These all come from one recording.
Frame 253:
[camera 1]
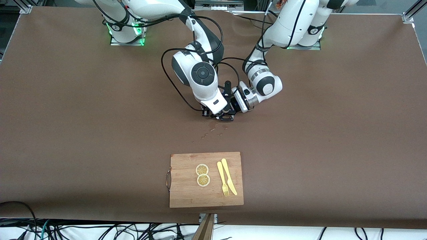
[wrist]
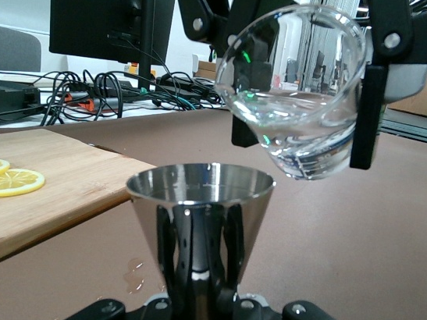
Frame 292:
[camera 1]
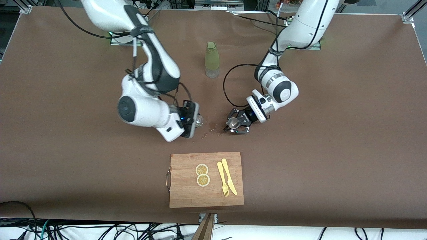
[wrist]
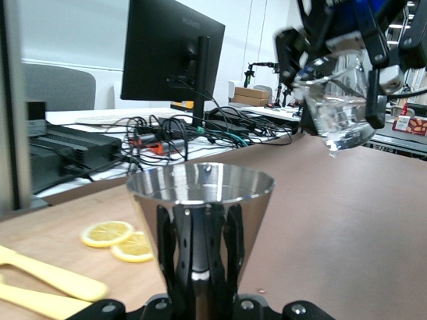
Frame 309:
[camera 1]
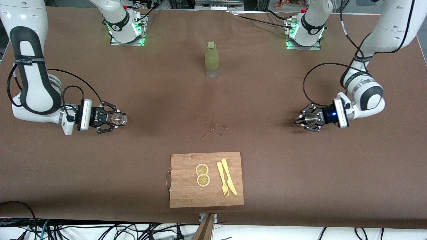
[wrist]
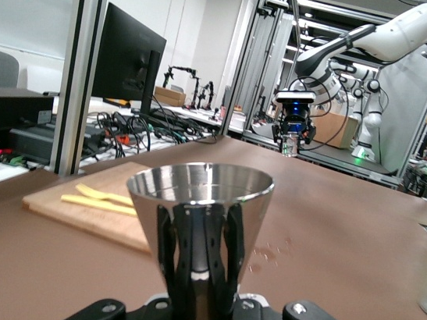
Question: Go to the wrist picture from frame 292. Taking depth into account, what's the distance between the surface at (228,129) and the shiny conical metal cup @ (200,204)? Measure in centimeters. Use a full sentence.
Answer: The surface at (228,129) and the shiny conical metal cup @ (200,204) sit about 106 centimetres from each other.

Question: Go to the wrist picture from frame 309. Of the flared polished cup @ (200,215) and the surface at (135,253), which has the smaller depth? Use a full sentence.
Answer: Between the flared polished cup @ (200,215) and the surface at (135,253), the one that comes first in depth is the flared polished cup @ (200,215).

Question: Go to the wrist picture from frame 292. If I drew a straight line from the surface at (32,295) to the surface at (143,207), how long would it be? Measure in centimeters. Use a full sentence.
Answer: The segment joining the surface at (32,295) and the surface at (143,207) has a length of 24 centimetres.

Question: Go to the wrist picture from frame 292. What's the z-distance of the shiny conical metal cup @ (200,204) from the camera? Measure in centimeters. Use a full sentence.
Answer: The shiny conical metal cup @ (200,204) appears at a camera distance of 8 centimetres.

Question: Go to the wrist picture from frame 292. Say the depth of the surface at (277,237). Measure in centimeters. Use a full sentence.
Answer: In camera coordinates, the surface at (277,237) has a depth of 44 centimetres.

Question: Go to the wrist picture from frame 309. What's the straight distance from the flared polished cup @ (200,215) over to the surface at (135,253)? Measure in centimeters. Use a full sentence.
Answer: The actual distance between the flared polished cup @ (200,215) and the surface at (135,253) is close to 39 centimetres.

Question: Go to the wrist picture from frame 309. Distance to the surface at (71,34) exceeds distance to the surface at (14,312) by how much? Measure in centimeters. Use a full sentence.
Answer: Taking the surface at (14,312) as the reference, the surface at (71,34) is farther away by 26 centimetres.

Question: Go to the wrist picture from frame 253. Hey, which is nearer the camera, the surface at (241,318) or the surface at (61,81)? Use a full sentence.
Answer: Between the surface at (61,81) and the surface at (241,318), the nearer to the camera turns out to be the surface at (241,318).

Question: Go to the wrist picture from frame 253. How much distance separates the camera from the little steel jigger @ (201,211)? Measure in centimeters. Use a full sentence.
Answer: The little steel jigger @ (201,211) lies at roughly 7 centimetres from the camera.

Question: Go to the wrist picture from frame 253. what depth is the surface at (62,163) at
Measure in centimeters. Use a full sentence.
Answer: From where the picture was taken, the surface at (62,163) is about 37 centimetres away.

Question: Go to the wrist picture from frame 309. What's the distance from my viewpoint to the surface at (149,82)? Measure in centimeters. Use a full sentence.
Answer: The distance between the lens and the surface at (149,82) is 133 centimetres.

